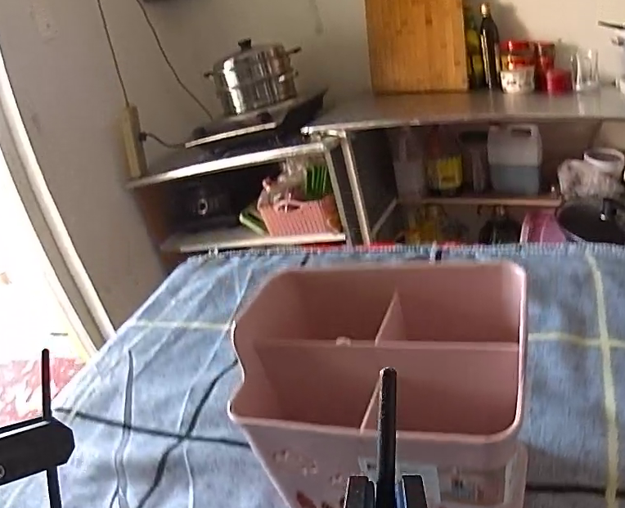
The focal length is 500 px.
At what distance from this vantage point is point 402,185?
1.578m

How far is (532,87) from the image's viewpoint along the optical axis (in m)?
1.290

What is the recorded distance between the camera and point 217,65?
57.06 inches

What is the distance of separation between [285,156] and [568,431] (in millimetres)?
1111

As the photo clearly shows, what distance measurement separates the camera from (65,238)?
1.404 m

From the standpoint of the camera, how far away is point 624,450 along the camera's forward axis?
0.265 m

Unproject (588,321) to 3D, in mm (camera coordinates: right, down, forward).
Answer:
(240, 51, 391)

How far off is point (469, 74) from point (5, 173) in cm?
139.5

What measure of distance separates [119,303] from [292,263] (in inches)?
44.79

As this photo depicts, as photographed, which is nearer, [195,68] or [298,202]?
[298,202]

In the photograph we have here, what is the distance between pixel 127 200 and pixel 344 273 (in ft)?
4.736

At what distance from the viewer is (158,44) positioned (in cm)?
163.3

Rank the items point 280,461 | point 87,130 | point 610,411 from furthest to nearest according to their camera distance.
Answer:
point 87,130 > point 610,411 > point 280,461

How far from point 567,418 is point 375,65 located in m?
1.424

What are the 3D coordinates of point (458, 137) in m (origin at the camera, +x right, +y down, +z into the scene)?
(0.431, -0.369, 1.475)

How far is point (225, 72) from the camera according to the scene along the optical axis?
56.62 inches

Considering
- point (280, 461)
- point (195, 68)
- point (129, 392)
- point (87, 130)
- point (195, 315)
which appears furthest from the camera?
point (195, 68)

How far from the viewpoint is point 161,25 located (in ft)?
5.381

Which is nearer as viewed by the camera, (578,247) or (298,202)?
(578,247)

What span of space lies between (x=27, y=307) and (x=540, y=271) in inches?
123.20

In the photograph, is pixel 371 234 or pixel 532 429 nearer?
pixel 532 429

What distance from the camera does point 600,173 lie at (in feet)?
4.181

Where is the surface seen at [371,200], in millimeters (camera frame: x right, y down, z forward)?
(164, -155, 1426)
